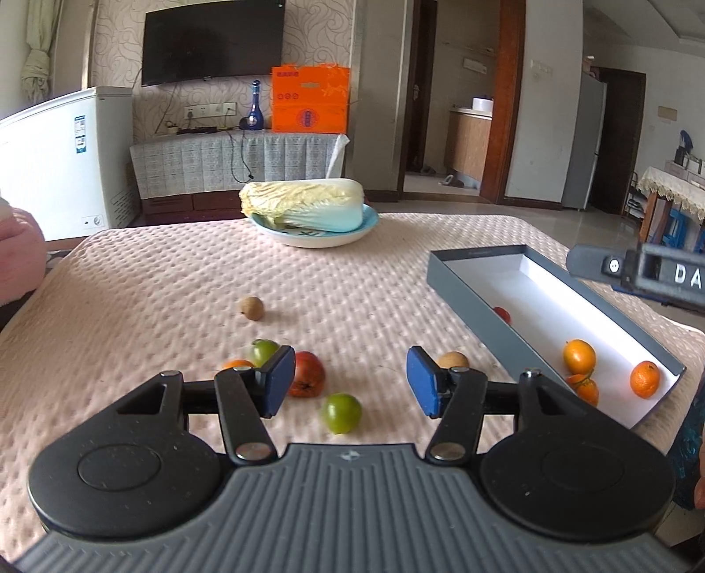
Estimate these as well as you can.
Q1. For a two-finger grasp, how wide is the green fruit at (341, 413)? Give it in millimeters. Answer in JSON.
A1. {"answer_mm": 28}

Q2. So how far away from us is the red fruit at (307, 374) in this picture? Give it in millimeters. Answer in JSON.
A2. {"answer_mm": 230}

